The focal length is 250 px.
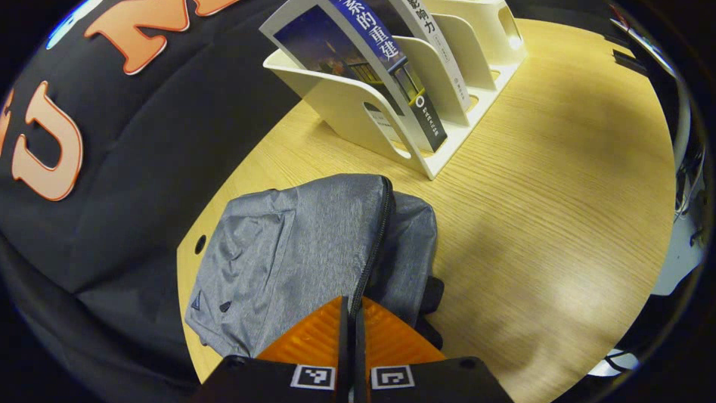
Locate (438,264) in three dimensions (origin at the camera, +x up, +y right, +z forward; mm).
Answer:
(-66, 76, 210)

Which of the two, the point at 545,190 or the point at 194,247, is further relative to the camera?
the point at 194,247

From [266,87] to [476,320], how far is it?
0.698 meters

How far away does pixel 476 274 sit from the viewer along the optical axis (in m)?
0.187

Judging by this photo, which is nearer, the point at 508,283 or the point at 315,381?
the point at 315,381

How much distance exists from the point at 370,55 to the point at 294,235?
230 millimetres

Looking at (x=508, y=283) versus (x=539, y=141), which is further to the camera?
(x=539, y=141)

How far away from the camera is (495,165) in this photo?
231 mm

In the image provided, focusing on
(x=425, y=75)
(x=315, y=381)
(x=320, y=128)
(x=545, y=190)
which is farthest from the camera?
(x=320, y=128)

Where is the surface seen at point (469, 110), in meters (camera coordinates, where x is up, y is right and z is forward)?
(0.142, 0.155, 0.289)

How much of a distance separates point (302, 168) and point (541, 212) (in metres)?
0.386

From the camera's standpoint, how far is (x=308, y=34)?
7.56 inches

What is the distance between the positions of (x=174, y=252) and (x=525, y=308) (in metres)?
0.858

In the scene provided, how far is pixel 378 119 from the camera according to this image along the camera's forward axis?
0.224m

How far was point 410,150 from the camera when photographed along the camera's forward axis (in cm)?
23.3

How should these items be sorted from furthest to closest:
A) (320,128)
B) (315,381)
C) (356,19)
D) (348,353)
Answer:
1. (320,128)
2. (356,19)
3. (348,353)
4. (315,381)

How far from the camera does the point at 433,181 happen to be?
26.4 cm

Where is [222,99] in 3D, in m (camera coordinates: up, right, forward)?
(0.296, -0.339, 0.491)

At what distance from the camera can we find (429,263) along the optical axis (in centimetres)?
19.5

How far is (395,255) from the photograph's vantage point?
8.20 inches

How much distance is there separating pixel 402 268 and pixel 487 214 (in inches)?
3.99

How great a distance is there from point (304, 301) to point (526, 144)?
30.3cm

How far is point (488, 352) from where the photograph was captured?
0.458ft
